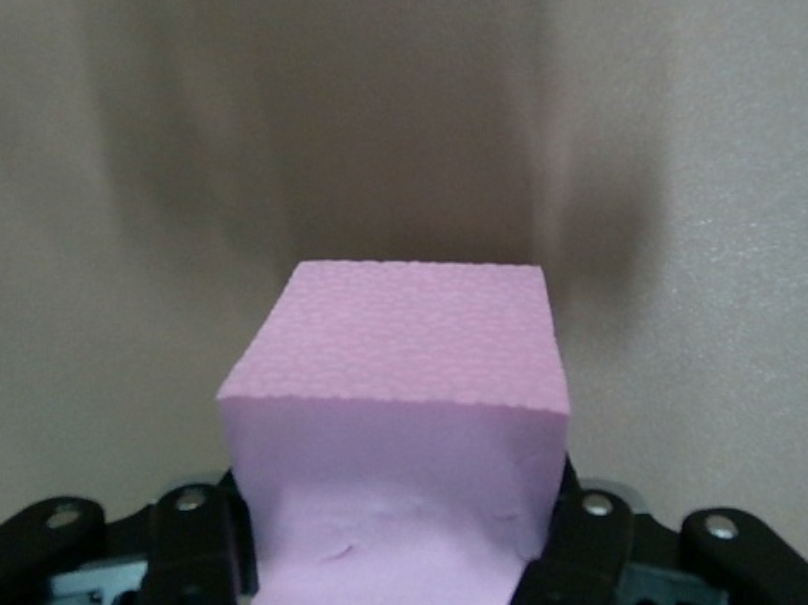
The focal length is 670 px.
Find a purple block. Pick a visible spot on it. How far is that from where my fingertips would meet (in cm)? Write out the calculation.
Where the fingertips would meet: pixel (414, 465), depth ~ 16.4 cm
Purple block: pixel (394, 403), depth ~ 11.2 cm
Forward = object depth - fingertip depth = 11.2 - 16.4 = -5.2 cm
Right of the fingertips ~ 0.0 cm
Down from the fingertips ~ -3.0 cm
Distance = sqrt(forward**2 + right**2 + down**2) = sqrt((-5.2)**2 + 0.0**2 + (-3.0)**2) = 6.0 cm
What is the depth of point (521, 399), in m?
0.113
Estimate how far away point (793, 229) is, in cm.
15.6
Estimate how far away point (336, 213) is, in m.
0.176
